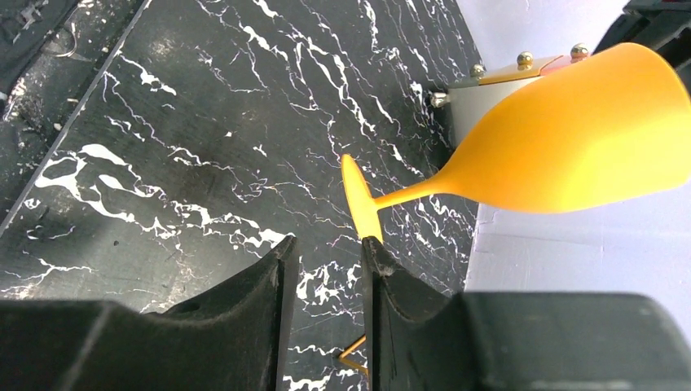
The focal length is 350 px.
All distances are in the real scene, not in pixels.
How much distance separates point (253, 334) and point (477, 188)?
15.9 cm

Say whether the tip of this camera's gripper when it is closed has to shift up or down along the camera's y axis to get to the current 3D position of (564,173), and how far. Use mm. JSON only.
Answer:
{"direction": "up", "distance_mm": 30}

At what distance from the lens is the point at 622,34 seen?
0.215m

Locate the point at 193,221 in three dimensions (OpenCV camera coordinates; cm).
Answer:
(-12.1, 1.8, 28.0)

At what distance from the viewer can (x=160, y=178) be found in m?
0.259

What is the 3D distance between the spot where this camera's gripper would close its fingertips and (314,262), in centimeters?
24.4

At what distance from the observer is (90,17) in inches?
8.95

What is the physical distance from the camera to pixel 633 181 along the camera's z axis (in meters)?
0.170

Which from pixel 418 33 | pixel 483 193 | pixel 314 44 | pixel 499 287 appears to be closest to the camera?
pixel 483 193

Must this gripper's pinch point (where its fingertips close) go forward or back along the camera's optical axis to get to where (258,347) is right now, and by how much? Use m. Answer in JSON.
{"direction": "back", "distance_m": 0.064}

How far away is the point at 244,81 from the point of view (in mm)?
314

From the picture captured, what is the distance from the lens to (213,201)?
29.3 centimetres

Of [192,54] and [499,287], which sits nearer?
[192,54]

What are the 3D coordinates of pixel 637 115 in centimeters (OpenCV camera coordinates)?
(13.2, -3.8, 15.9)

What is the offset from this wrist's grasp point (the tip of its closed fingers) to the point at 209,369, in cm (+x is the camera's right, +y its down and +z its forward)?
(-1.5, 1.0, -9.2)

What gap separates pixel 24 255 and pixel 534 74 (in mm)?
602

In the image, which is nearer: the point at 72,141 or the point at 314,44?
the point at 72,141

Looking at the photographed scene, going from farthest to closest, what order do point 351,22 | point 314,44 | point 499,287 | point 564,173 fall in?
point 499,287 → point 351,22 → point 314,44 → point 564,173

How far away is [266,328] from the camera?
0.093 meters

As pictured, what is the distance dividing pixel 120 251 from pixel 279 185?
148 millimetres

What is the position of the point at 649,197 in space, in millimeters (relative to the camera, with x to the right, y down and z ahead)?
(557, -3, 640)

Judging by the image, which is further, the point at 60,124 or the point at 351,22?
the point at 351,22

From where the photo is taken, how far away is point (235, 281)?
92mm

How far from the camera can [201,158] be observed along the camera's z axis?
28.4 cm

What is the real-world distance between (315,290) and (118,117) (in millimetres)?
248

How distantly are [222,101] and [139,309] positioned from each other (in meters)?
0.174

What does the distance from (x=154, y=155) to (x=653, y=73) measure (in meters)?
0.297
